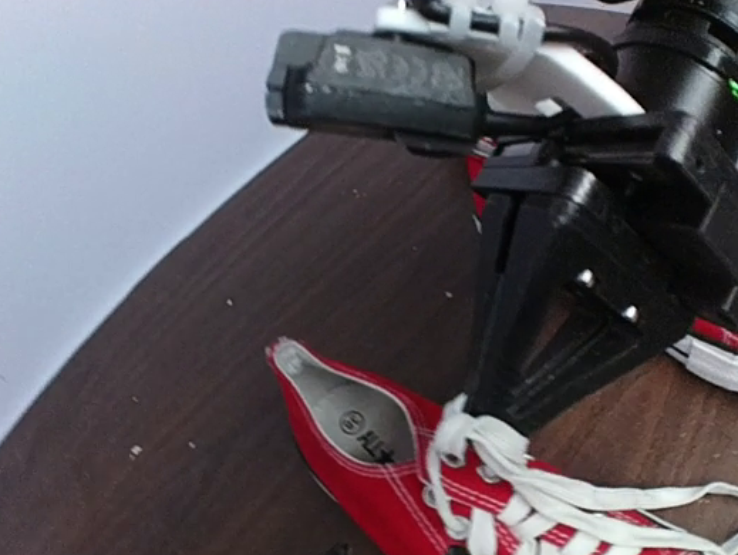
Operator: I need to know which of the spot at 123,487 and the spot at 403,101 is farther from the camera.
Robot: spot at 123,487
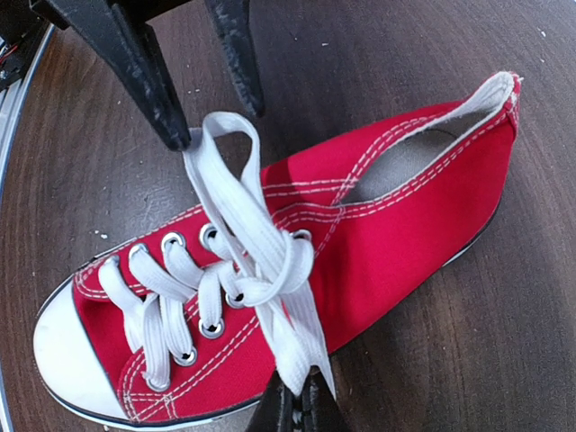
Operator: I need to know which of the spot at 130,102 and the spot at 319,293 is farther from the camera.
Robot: spot at 130,102
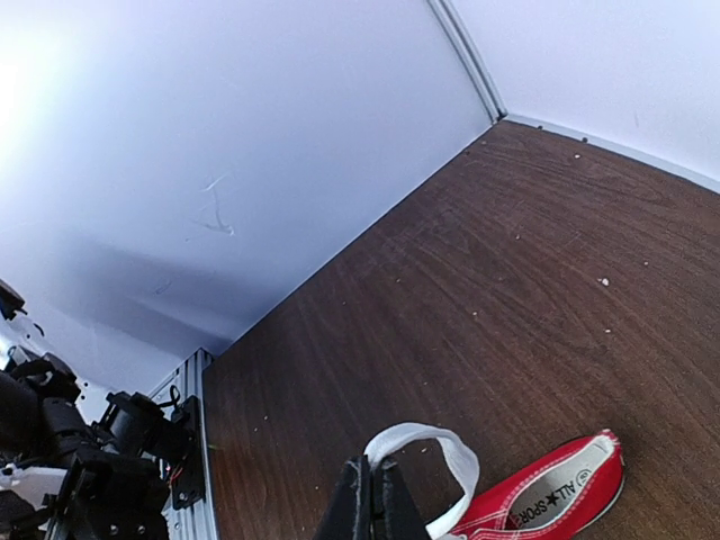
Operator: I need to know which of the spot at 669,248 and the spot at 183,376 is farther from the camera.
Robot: spot at 183,376
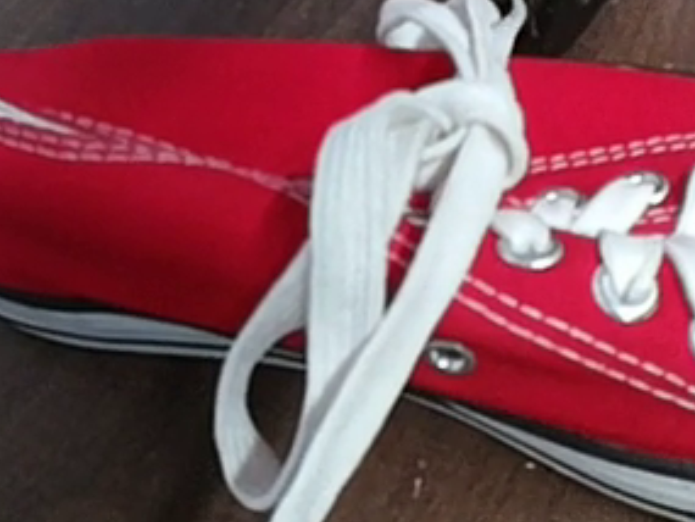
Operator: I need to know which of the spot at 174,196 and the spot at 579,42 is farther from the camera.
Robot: spot at 579,42
